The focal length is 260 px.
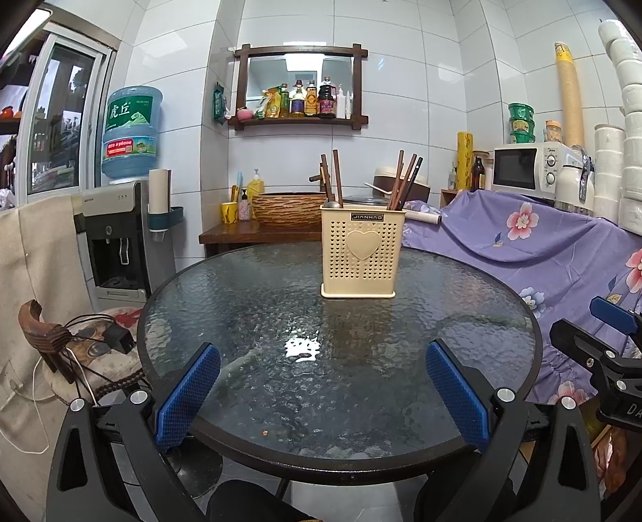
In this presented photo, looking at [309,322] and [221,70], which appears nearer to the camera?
[309,322]

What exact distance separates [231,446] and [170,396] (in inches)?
5.50

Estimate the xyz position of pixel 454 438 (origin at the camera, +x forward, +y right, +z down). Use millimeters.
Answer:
(162, 116, 153)

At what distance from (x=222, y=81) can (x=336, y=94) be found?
0.618 metres

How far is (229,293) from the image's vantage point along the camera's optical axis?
1.512 feet

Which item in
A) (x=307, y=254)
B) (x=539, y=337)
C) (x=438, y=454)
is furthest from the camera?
(x=307, y=254)

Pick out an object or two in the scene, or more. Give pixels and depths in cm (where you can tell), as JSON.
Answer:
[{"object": "round glass table", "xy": [239, 289]}, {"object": "water jug", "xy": [130, 131]}, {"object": "cream utensil holder", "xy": [363, 255], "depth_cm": 42.3}]

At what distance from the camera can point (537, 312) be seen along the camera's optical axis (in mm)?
572

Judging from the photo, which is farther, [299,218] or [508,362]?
[299,218]

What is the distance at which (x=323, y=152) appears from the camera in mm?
1355

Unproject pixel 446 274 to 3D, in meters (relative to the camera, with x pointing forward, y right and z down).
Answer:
(0.570, 0.304, 0.032)

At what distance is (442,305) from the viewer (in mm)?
421

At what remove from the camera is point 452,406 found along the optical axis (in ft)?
0.252

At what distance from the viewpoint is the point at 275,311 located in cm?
40.2

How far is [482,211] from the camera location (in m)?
1.009

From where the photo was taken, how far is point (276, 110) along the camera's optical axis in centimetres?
118.6

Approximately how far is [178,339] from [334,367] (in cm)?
21.5

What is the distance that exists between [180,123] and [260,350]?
3.541 ft
